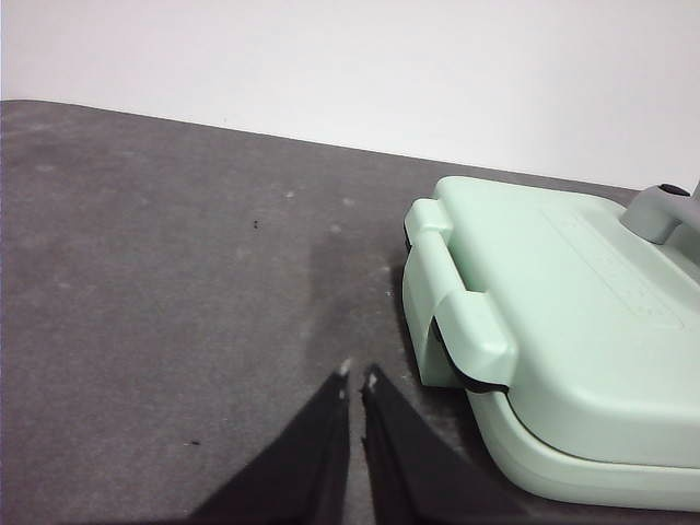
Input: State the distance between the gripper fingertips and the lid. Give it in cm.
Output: 16.4 cm
